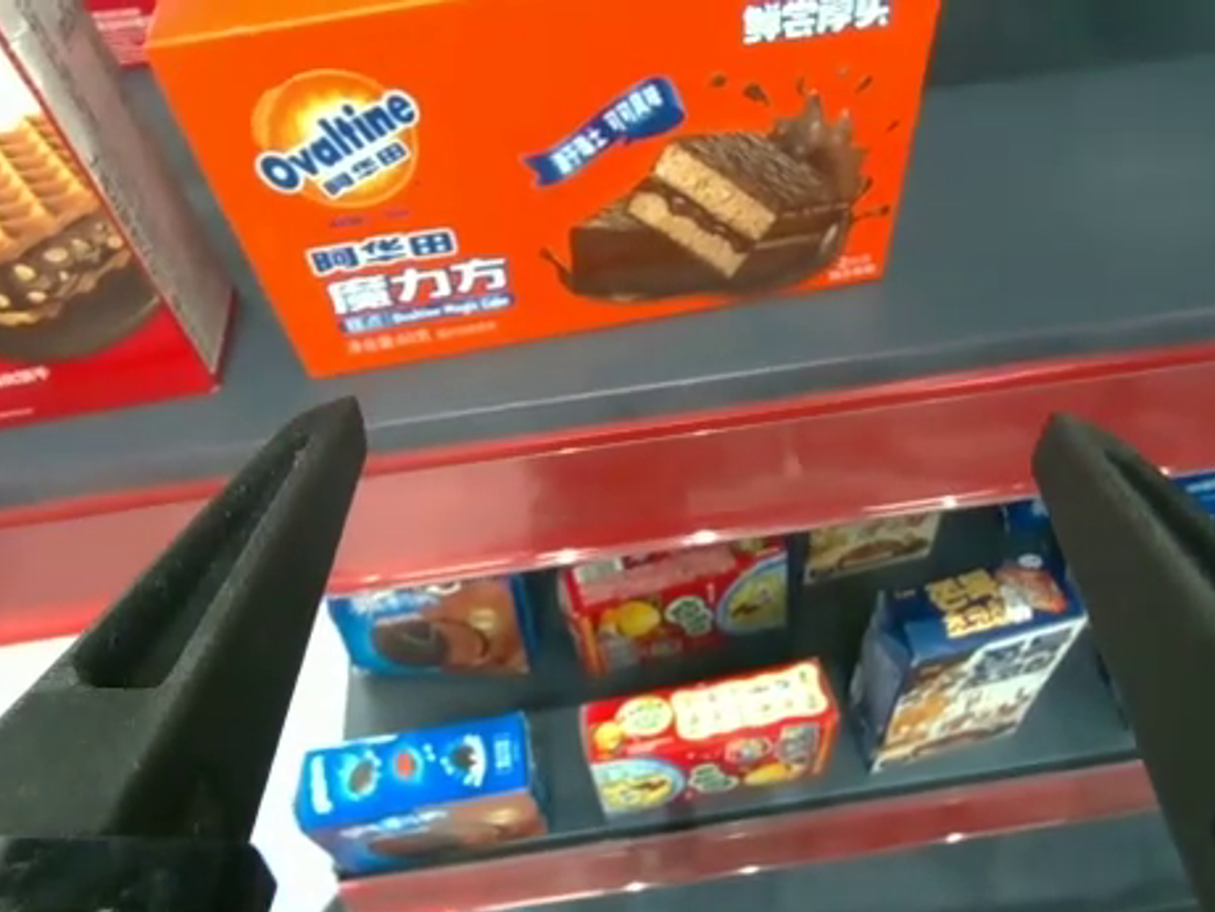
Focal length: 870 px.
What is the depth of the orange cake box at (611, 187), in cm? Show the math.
True size ≈ 17.5 cm
Edges: (212, 187), (900, 187)
Apparent size = 900 − 212 = 688 px
Distance = focal length × true size / apparent size = 870 × 17.5 / 688 = 22.1 cm
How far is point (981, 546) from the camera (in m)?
0.63
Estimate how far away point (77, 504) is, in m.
0.24
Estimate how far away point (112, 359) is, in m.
0.24
